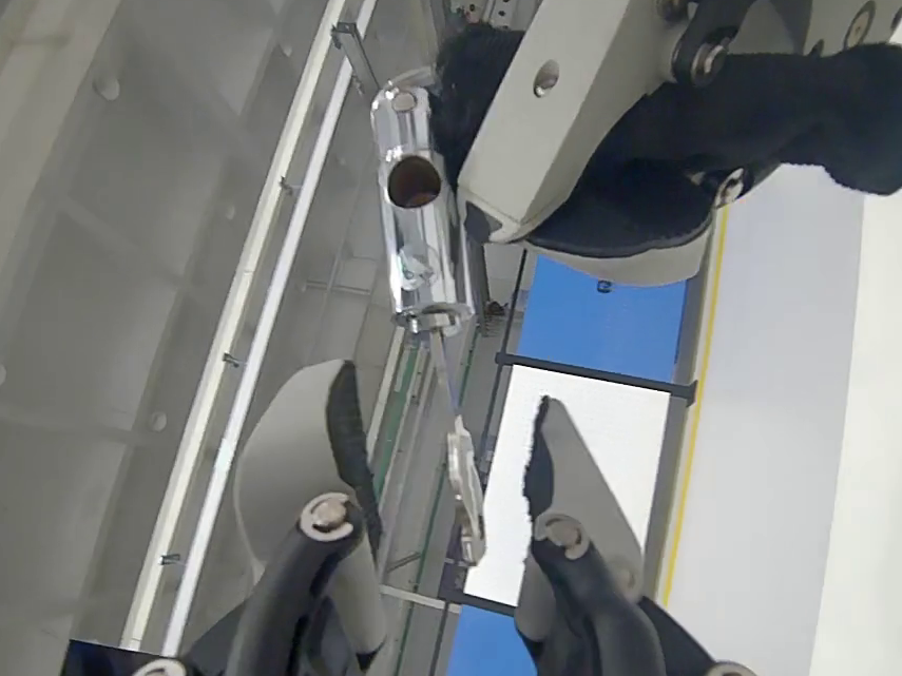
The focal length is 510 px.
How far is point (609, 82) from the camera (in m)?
0.085
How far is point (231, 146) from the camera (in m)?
4.145
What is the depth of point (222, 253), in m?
4.269
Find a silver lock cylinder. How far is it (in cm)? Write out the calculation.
Position in the image: (410, 197)
Endpoints: (404, 75), (437, 329)
Size in the image = √((437 − 404)² + (329 − 75)²) = 256 px
Actual size ≈ 5.9 cm
Distance from the camera = focal length × actual size / size in the image = 510 × 5.9 / 256 = 11.8 cm
